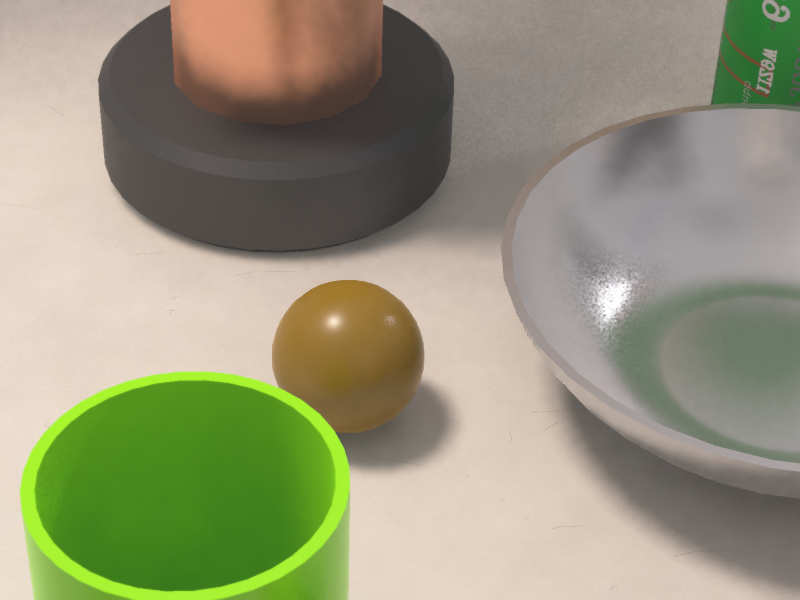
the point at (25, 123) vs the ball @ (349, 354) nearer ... the ball @ (349, 354)
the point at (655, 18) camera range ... 719 millimeters
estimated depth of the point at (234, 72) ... 583 millimeters
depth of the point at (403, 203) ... 605 millimeters
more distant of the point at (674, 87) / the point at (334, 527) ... the point at (674, 87)
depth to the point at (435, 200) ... 624 millimeters
